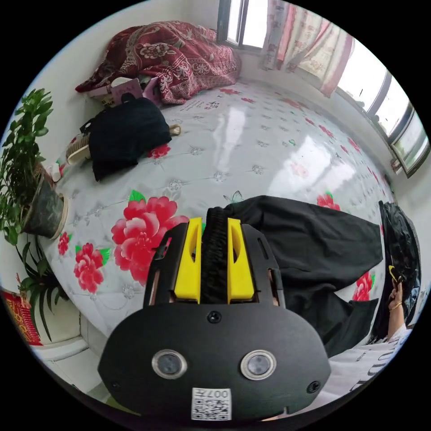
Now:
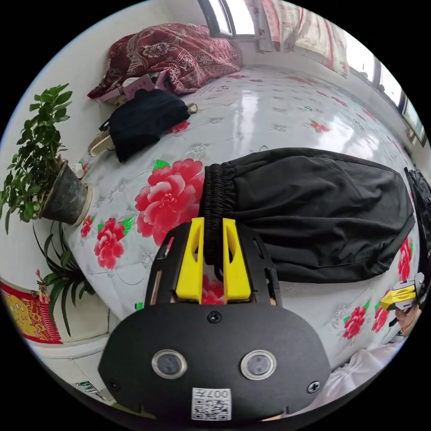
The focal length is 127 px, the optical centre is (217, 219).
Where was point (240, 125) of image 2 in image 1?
[220, 161]
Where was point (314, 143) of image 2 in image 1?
[289, 192]
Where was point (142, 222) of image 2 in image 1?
[120, 256]
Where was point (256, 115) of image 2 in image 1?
[237, 149]
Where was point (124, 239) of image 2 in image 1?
[103, 268]
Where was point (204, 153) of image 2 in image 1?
[180, 193]
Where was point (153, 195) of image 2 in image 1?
[129, 230]
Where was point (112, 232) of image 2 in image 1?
[91, 258]
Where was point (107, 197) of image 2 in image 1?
[84, 218]
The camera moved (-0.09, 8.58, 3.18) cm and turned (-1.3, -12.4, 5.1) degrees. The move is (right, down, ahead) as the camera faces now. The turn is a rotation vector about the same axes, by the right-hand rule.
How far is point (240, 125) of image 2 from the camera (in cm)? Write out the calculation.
In image 1: (220, 161)
Lens distortion: too large to triangulate
Depth ≈ 28.4 cm
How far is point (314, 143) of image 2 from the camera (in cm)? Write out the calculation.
In image 1: (289, 192)
Lens distortion: too large to triangulate
Depth ≈ 23.6 cm
